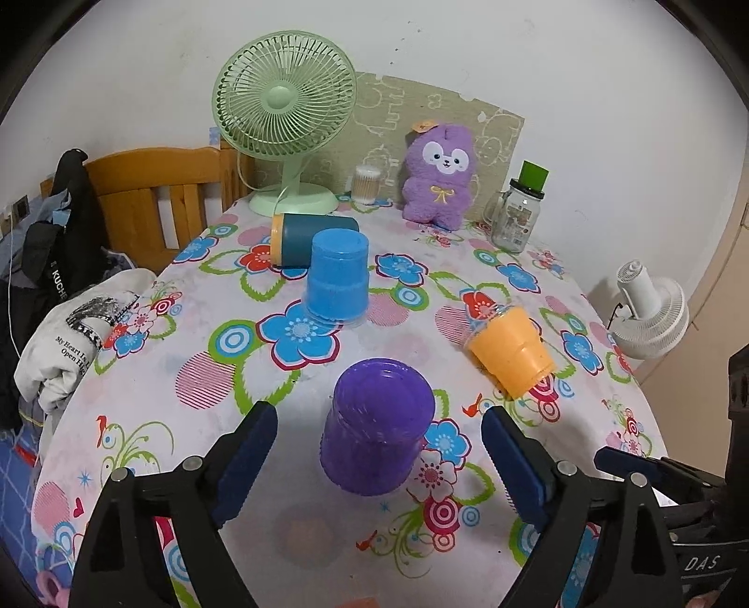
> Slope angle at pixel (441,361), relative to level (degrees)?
0
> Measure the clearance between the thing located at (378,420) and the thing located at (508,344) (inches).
5
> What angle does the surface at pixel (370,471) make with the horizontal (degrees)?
83
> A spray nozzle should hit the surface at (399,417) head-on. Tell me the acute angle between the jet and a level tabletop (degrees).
84
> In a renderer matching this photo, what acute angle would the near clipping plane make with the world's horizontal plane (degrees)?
52
